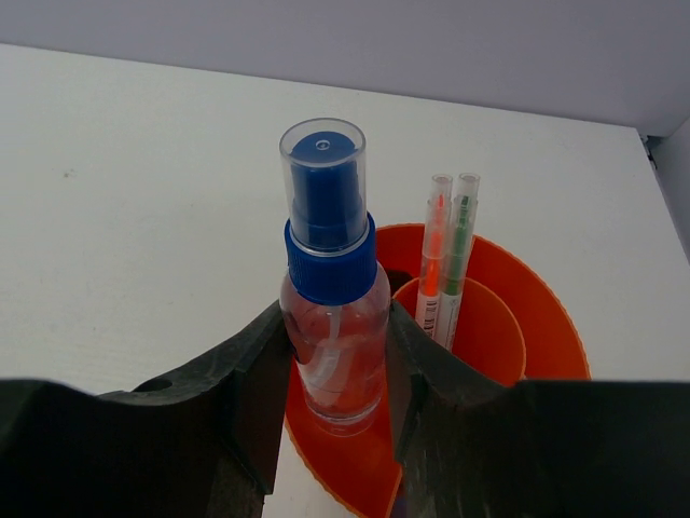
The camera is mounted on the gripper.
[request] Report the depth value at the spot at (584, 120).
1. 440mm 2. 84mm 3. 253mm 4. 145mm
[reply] 1
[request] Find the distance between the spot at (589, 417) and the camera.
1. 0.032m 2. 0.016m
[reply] 1
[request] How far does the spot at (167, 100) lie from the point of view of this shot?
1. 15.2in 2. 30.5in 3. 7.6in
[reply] 1
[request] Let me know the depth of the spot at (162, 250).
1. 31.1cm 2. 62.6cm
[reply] 1
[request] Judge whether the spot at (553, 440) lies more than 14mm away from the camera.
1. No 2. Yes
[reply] 2
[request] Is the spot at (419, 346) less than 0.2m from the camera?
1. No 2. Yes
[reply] 2
